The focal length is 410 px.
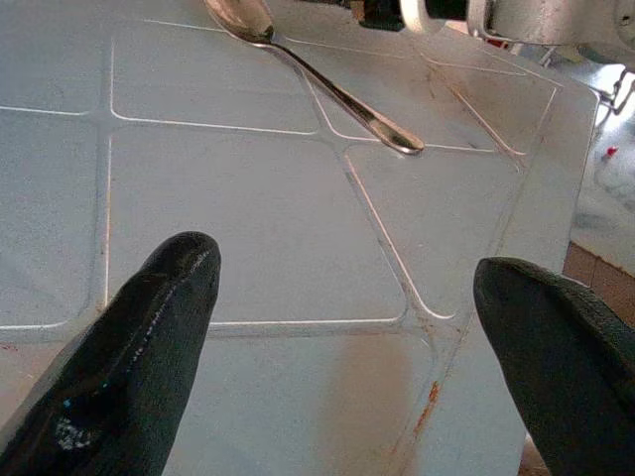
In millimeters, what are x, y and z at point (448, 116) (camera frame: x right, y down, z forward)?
(85, -80, 263)

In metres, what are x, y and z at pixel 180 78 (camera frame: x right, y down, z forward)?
(-0.082, -0.092, 0.229)

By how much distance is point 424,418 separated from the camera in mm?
125

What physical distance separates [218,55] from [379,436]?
24.1cm

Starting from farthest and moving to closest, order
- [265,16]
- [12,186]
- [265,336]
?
[265,16], [12,186], [265,336]

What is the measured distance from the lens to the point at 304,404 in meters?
0.121

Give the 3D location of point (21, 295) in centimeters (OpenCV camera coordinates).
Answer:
(-9.6, 1.9, 12.6)

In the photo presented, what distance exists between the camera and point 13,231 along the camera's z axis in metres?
0.141

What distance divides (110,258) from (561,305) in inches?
5.41

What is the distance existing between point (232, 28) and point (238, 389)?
24.6 centimetres

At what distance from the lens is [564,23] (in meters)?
0.187

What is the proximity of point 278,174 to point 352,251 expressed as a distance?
5.4cm

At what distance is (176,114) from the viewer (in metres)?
0.204

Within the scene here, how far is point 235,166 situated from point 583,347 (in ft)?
0.513

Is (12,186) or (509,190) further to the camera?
(509,190)

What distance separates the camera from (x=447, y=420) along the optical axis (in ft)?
0.414

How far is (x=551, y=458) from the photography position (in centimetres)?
7.2

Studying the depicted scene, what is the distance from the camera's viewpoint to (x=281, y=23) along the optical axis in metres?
0.310

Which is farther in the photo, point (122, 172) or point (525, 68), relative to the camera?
point (525, 68)

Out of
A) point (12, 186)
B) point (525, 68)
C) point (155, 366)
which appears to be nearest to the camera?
point (155, 366)

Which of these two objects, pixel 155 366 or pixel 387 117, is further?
pixel 387 117

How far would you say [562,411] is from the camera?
0.230ft

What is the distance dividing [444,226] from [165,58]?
194 millimetres
